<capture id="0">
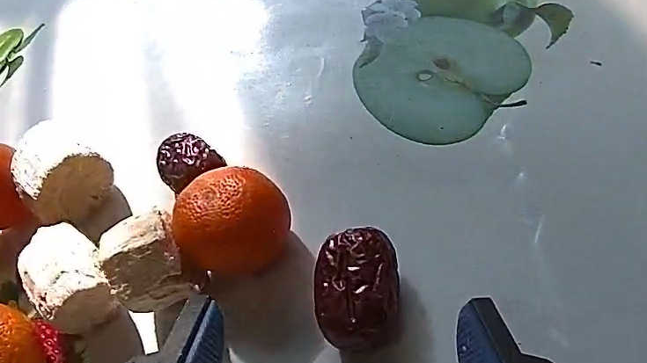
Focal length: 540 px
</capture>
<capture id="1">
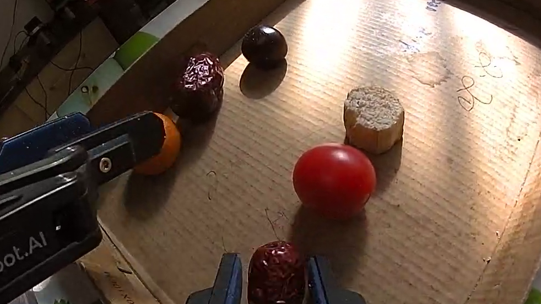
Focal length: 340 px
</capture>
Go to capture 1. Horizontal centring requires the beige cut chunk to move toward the left.
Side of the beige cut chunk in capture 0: left.
